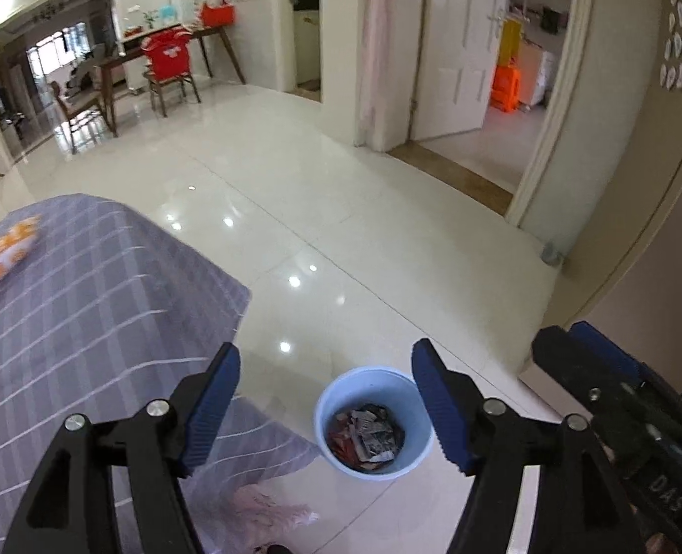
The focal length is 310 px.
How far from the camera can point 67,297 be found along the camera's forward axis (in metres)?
0.181

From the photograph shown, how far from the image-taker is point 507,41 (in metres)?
1.971

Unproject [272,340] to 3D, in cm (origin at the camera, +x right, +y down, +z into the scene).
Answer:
(-21.1, 19.8, 92.6)

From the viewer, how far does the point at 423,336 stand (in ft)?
3.127

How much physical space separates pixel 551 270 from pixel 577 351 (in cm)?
129.9

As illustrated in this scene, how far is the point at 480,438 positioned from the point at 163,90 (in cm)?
388.9

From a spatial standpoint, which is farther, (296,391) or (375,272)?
(375,272)

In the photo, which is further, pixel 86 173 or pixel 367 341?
pixel 86 173

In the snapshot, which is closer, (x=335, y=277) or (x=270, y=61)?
(x=335, y=277)

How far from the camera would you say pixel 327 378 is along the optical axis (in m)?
0.860

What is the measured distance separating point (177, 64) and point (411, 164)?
6.954 ft

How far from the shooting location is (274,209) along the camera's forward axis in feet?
4.310

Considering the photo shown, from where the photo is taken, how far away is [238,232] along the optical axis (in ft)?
3.992

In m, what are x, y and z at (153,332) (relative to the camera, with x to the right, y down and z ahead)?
(-0.125, 0.039, 0.177)

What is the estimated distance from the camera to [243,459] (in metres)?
0.248

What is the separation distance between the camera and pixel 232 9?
6.437 ft

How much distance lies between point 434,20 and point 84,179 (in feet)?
8.123
